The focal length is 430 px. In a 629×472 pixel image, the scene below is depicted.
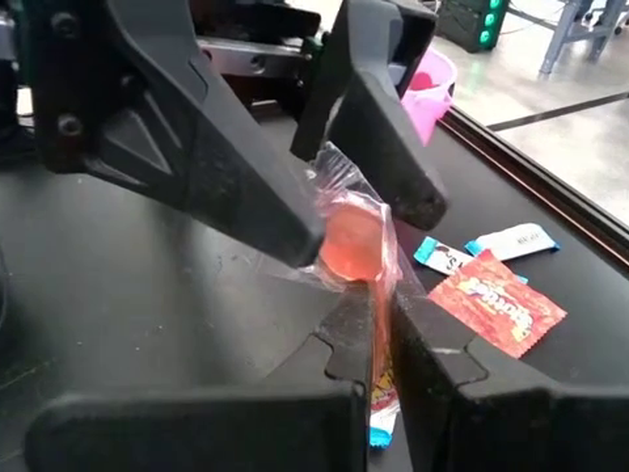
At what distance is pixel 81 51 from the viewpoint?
0.320 ft

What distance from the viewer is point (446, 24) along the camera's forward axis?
10.829 feet

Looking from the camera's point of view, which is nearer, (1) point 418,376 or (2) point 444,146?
(1) point 418,376

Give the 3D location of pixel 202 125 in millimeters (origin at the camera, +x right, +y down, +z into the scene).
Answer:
(-24, -24, 92)

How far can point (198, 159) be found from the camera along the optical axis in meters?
0.10

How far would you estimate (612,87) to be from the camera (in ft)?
9.25

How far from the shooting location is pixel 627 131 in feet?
7.84

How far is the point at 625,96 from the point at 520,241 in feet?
10.39

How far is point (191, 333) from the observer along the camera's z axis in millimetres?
327

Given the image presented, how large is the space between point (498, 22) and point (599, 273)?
3338 mm

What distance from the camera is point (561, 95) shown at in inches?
106.71

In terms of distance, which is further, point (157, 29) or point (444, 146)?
point (444, 146)

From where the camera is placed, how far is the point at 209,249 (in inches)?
15.42

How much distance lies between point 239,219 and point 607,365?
340 millimetres

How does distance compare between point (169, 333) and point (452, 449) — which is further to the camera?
point (169, 333)

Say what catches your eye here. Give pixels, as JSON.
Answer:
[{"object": "clear-wrapped pinkish candy", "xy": [353, 243]}]

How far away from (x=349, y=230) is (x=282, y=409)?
78 millimetres

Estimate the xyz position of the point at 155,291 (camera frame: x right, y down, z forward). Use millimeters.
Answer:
(-130, 45, 355)
